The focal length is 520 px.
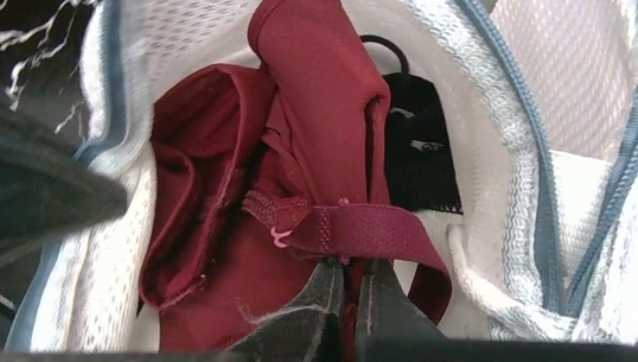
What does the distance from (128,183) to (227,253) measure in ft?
0.133

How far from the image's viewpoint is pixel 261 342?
83mm

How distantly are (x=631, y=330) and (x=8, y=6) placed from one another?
346mm

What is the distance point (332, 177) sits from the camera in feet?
0.446

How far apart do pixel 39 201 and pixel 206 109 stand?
55mm

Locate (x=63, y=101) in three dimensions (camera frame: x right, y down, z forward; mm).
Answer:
(-137, -43, 299)

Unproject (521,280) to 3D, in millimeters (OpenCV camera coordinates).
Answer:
(50, 25, 122)

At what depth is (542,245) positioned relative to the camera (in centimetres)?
11.7

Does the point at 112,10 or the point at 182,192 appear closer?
the point at 112,10

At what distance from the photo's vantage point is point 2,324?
0.300 meters

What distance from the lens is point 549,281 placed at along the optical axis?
0.378ft

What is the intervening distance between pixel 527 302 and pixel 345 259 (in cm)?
4.6

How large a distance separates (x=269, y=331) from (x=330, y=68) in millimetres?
75

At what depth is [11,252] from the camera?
0.163m

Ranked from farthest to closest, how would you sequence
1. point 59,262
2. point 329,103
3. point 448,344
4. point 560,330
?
point 59,262, point 329,103, point 560,330, point 448,344

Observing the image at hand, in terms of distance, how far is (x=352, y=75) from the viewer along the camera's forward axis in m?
0.136

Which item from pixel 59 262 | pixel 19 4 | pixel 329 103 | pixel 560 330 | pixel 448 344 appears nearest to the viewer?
pixel 448 344

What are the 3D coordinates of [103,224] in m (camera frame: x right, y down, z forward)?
(-0.070, 0.015, 0.179)

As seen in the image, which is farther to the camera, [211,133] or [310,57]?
[211,133]

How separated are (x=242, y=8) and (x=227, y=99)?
0.028 m

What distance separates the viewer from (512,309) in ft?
0.396

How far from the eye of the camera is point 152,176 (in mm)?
182
